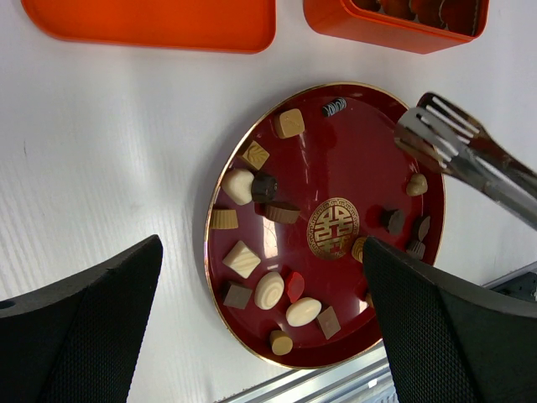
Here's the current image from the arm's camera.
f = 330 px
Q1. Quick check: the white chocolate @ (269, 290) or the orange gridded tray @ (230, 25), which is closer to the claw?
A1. The white chocolate.

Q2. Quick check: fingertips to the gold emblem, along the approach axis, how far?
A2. 13.2 cm.

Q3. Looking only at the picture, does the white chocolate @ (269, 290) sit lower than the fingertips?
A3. Yes.

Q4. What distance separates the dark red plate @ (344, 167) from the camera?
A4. 35.4 cm.

